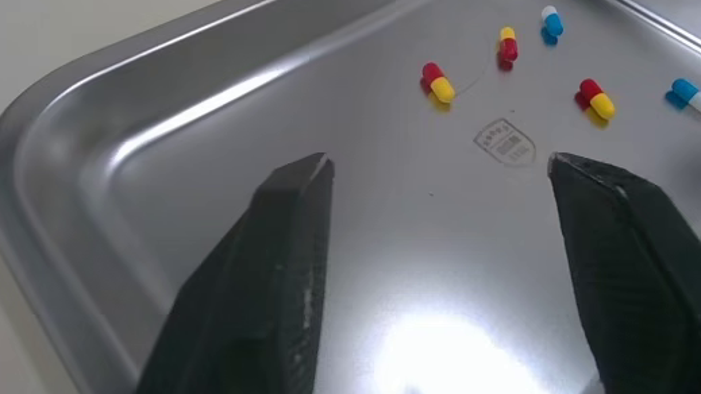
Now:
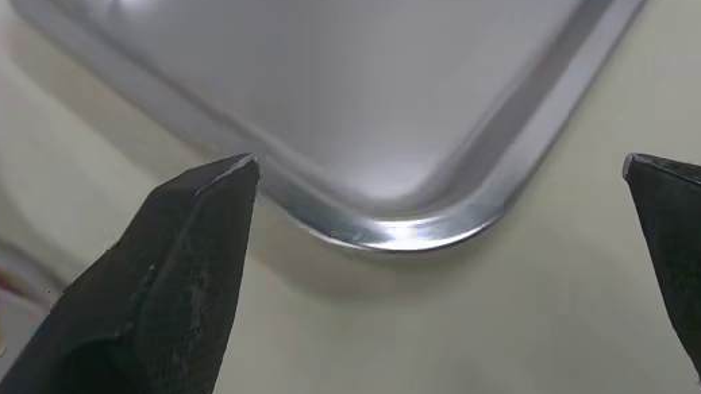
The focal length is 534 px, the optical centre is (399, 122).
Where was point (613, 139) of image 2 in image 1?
out of view
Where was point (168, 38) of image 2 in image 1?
[162, 239]
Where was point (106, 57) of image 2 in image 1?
[57, 297]
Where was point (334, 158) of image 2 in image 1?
out of view
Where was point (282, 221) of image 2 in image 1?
out of view
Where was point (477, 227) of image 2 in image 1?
out of view
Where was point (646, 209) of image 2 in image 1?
on the gripper
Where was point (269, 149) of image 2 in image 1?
out of view
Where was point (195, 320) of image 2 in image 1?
on the gripper
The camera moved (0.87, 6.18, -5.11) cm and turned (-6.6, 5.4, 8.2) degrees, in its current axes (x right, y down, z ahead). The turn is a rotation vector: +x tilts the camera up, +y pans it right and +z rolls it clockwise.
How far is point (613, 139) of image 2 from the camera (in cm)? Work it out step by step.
In image 1: out of view, so can't triangulate
Depth ≈ 20.4 cm
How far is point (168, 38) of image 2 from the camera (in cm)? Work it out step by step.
In image 1: (162, 239)
Lens distortion: small
Corrected for the turn = (162, 239) rotated by (6.6, -5.4, -8.2) degrees = (121, 217)
Shift in y = 217 − 38 = 179 px
Pixels from centre = 217 − 122 = 95 px
Depth = (focal length × move down − pixels from centre × move ahead) ÷ shift = (534 × 6.18 − 95 × (-5.11)) ÷ 179 = (3300.12 − (-485.45)) ÷ 179 = 3785.57 ÷ 179 = 21.1 cm
